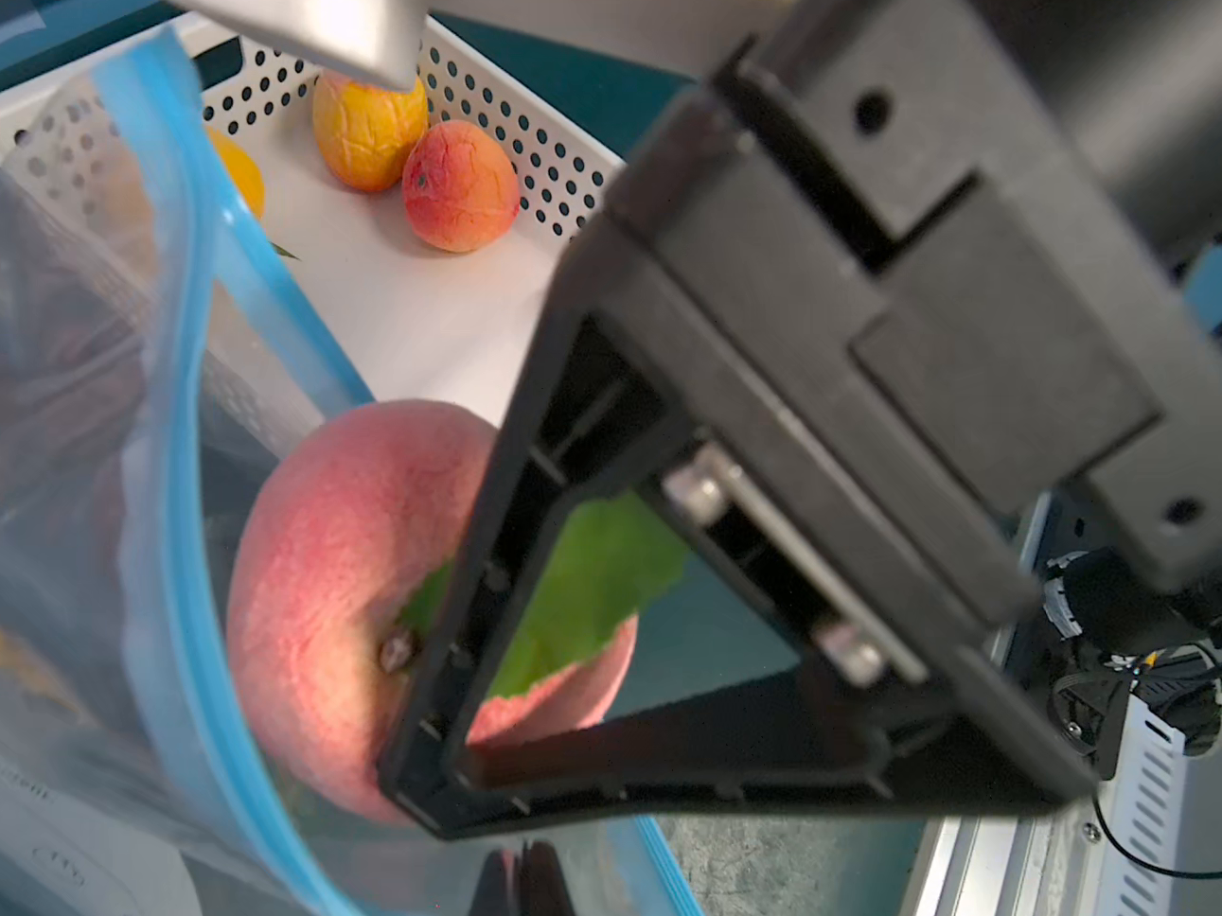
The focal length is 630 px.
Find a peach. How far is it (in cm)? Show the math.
Location: (458, 169)
Opposite edges: (406, 211), (510, 160)
Size in pixels = √((510 − 406)² + (211 − 160)²) = 116 px
Real size ≈ 6.8 cm
Depth = focal length × real size ÷ size in pixels = 630 × 6.8 ÷ 116 = 36.9 cm
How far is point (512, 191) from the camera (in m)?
0.391
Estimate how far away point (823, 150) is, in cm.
5.1
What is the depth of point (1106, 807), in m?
0.359
